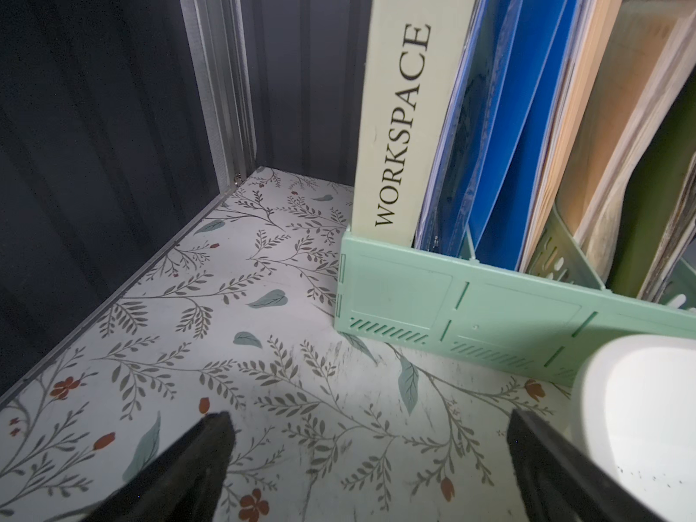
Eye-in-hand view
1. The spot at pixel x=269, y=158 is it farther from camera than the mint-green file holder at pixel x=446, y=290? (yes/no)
Yes
